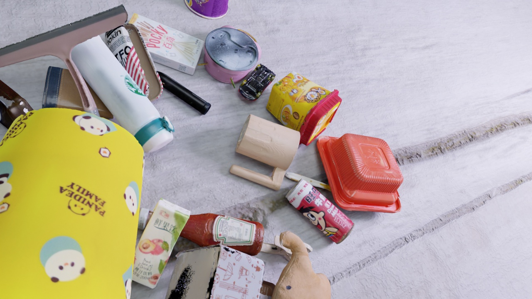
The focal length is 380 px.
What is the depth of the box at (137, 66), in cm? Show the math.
Edges: (114, 28), (159, 96)
Physical span ≈ 15.6 cm
Apparent span = √((159 - 114)² + (96 - 28)²) = 82 px
Depth = focal length · physical span / apparent span = 380 · 15.6 / 82 = 72.3 cm
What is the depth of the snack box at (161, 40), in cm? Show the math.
Edges: (128, 22), (201, 52)
Physical span ≈ 16.5 cm
Apparent span = √((201 - 128)² + (52 - 22)²) = 79 px
Depth = focal length · physical span / apparent span = 380 · 16.5 / 79 = 79.4 cm
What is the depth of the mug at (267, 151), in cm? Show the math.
Edges: (276, 123), (253, 182)
Physical span ≈ 12.2 cm
Apparent span = √((276 - 253)² + (182 - 123)²) = 63 px
Depth = focal length · physical span / apparent span = 380 · 12.2 / 63 = 73.6 cm
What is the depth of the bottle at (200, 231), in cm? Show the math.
Edges: (139, 218), (263, 240)
Physical span ≈ 20.9 cm
Apparent span = √((263 - 139)² + (240 - 218)²) = 126 px
Depth = focal length · physical span / apparent span = 380 · 20.9 / 126 = 63.0 cm
